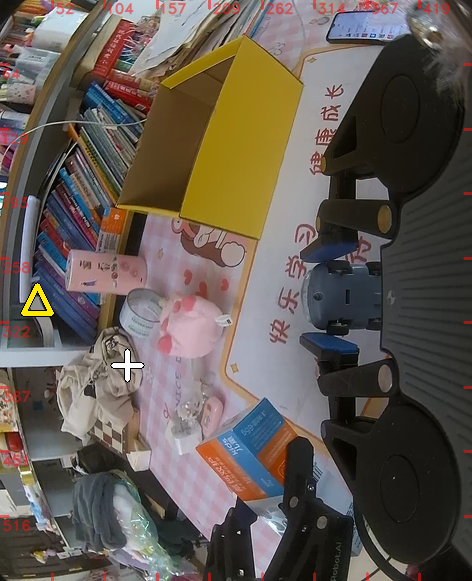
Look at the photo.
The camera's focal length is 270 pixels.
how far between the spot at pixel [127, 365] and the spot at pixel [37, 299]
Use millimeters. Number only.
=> 260
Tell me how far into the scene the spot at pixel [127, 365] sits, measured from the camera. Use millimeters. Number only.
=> 550
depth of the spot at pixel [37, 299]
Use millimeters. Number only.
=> 483
